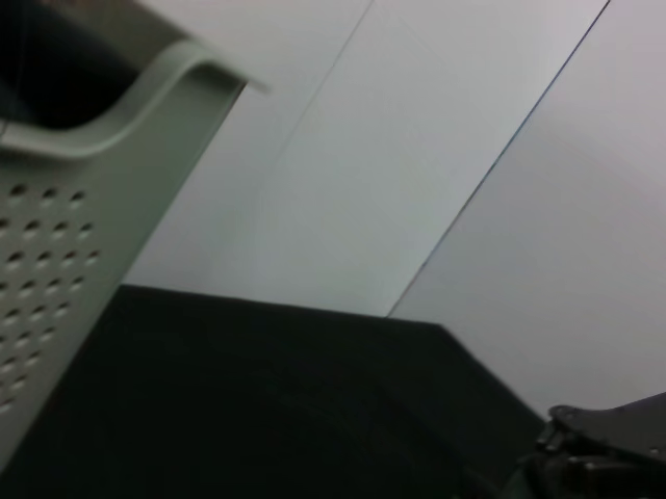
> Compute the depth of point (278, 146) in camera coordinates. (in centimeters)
I'd estimate 57.1 centimeters.
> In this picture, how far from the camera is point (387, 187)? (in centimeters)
Depth: 71.8 centimeters.
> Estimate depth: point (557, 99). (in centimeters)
Maybe 80.8 centimeters.
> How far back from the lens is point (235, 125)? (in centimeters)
I'd say 52.5 centimeters.
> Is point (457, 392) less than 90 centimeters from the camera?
yes
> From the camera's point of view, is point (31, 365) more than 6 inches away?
yes
